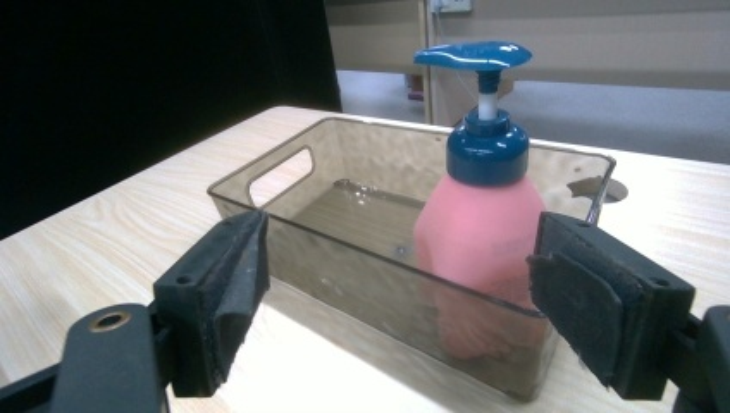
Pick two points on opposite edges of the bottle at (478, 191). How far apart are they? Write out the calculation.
Physical size ≈ 15.5 cm
Opposite edges: (477, 355), (480, 42)
Apparent size = √((480 - 477)² + (355 - 42)²) = 313 px
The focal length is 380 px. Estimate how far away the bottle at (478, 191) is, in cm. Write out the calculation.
Distance from the camera = focal length × physical size / apparent size = 380 × 15.5 / 313 = 18.8 cm
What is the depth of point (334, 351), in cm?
24.9
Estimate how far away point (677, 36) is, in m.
1.168
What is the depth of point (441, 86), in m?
1.683
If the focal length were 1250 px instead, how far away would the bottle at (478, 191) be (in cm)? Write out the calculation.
Distance from the camera = focal length × physical size / apparent size = 1250 × 15.5 / 313 = 61.9 cm
